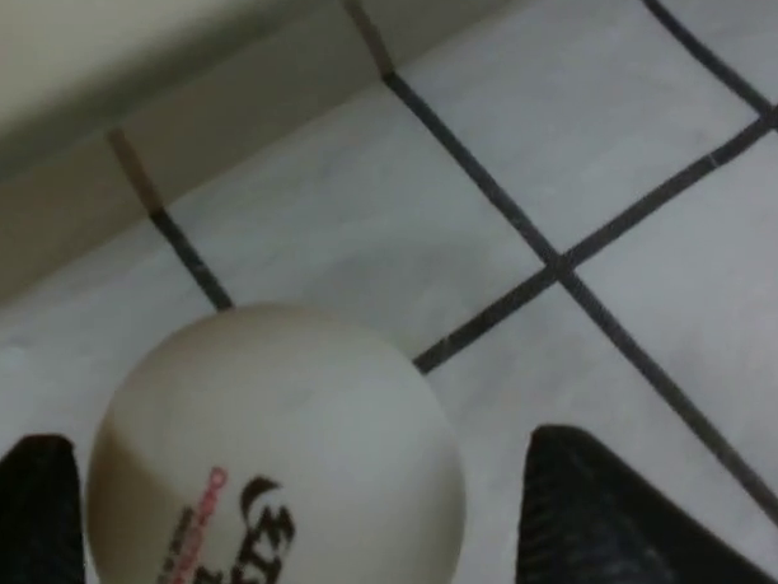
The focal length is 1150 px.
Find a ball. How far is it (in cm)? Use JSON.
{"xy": [272, 494], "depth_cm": 10.2}
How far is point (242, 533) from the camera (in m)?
0.101
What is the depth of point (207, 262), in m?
0.151
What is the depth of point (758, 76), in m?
0.162
